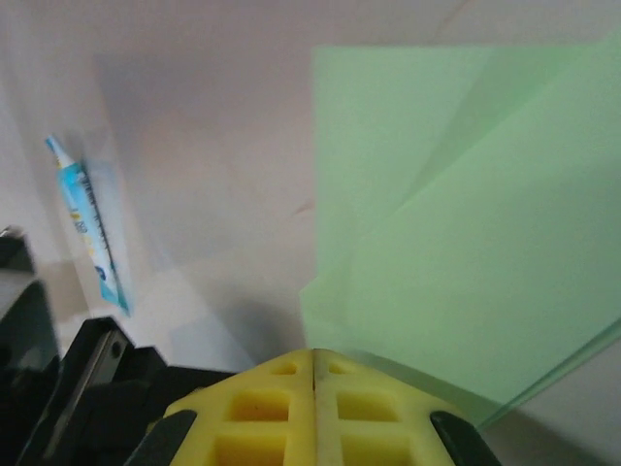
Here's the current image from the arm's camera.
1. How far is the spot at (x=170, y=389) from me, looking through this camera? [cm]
11.7 centimetres.
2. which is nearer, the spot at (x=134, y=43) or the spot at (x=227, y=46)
The spot at (x=227, y=46).
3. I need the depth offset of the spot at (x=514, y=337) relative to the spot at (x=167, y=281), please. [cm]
-16.4 centimetres.
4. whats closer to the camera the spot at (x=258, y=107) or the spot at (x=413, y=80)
The spot at (x=413, y=80).
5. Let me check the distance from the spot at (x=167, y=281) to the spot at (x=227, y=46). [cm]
15.9 centimetres.
